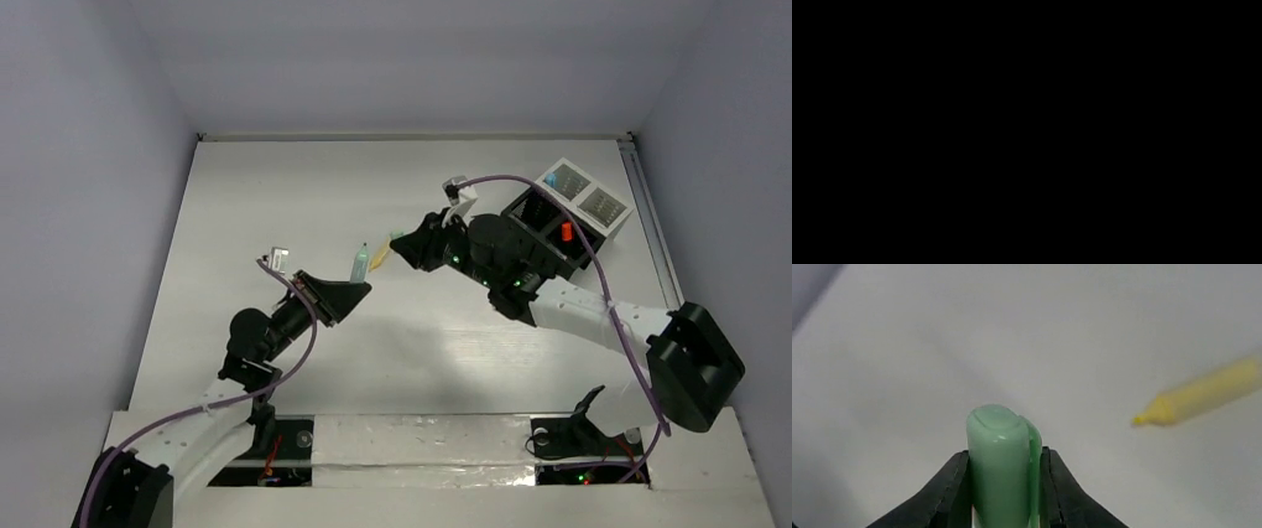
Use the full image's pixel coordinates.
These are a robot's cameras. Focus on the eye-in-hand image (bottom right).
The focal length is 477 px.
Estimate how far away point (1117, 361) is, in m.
0.362
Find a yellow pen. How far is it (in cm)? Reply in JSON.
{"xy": [1213, 390], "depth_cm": 30.8}
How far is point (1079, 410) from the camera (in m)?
0.362
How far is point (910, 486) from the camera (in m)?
0.412
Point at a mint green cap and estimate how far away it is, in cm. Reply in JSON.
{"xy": [1004, 477], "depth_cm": 13.0}
